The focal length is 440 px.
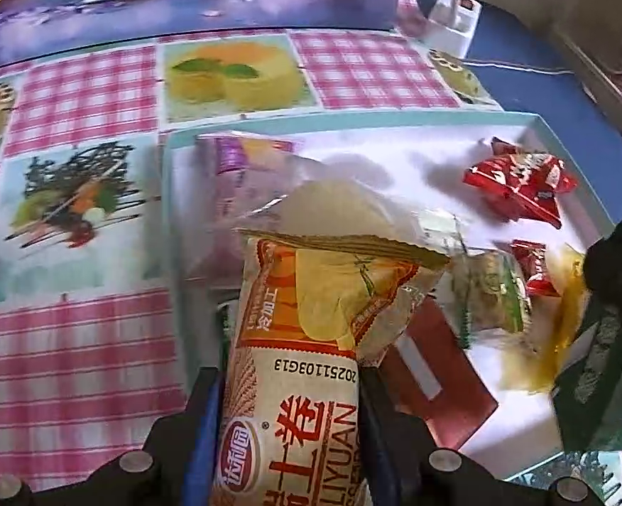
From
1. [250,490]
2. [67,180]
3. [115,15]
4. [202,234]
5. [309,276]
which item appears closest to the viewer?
[250,490]

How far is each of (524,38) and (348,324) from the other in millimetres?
549

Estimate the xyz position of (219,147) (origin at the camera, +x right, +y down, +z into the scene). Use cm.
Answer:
(-5.2, -6.0, 23.9)

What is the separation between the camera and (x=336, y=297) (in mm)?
108

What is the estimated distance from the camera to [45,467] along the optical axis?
0.537ft

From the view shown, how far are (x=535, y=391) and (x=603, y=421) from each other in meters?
0.110

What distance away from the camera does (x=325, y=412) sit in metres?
0.093

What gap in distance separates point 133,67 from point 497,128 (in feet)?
1.010

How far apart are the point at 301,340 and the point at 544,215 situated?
0.214m

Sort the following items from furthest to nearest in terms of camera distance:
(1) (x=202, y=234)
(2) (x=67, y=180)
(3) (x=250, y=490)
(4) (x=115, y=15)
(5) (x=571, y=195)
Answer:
(4) (x=115, y=15)
(5) (x=571, y=195)
(2) (x=67, y=180)
(1) (x=202, y=234)
(3) (x=250, y=490)

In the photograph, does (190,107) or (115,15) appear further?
(115,15)

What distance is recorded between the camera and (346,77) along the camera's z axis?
0.348 metres

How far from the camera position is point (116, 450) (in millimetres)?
176

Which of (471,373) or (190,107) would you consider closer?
(471,373)

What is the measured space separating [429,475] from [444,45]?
43.2 centimetres

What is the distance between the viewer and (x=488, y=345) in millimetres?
219

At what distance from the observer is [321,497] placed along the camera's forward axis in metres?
0.085

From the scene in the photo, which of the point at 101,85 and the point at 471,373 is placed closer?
the point at 471,373

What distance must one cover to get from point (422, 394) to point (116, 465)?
5.50 inches

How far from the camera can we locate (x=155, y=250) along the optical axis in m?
0.237

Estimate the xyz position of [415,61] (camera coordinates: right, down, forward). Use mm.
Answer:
(101, -183, 382)

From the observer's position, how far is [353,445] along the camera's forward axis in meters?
0.091

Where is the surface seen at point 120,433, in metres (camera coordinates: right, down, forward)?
(-0.090, 0.086, 0.181)
